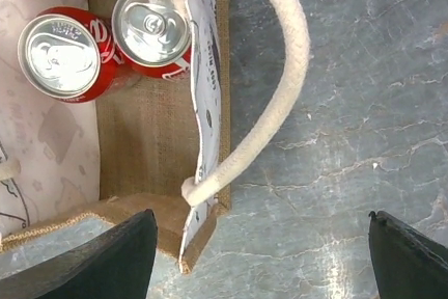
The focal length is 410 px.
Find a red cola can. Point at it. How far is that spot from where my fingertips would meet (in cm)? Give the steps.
Where the fingertips would meet: pixel (261, 225), depth ≈ 14.9 cm
Red cola can: pixel (70, 56), depth ≈ 26.7 cm
Ahead = object depth - fingertip depth = 26.7 - 14.9 = 11.8 cm
Right of the fingertips ≈ -12.9 cm
Down from the fingertips ≈ -9.9 cm
Straight-line distance = sqrt(ahead^2 + right^2 + down^2) = sqrt(11.8^2 + (-12.9)^2 + (-9.9)^2) = 20.1 cm
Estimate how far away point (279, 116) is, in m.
0.167
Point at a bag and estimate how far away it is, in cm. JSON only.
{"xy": [164, 137], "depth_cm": 38.9}
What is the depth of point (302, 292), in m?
0.417
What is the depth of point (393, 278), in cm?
12.2
